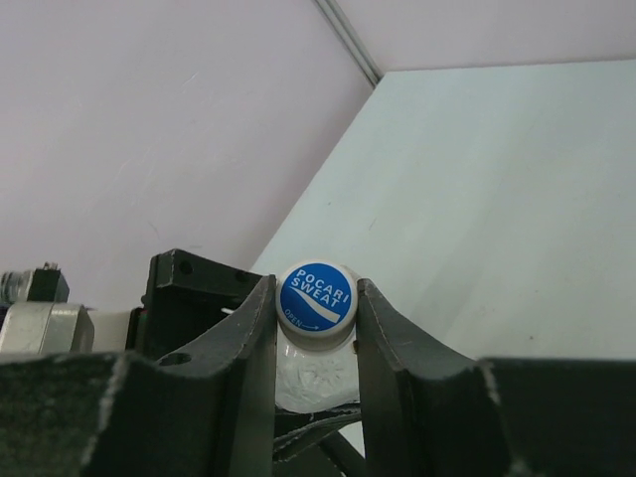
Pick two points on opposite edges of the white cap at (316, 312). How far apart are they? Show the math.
Actual span ≈ 3.1 cm
Endpoints: (316, 260), (316, 351)
Apparent span = 351 - 260 = 91 px
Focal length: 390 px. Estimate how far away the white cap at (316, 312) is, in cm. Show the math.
Distance from the camera = focal length × actual span / apparent span = 390 × 3.1 / 91 = 13.3 cm
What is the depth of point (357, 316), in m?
0.12
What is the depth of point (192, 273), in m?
0.21
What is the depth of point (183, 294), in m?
0.21
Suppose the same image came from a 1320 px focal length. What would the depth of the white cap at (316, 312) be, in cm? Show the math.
Distance from the camera = focal length × actual span / apparent span = 1320 × 3.1 / 91 = 45.0 cm
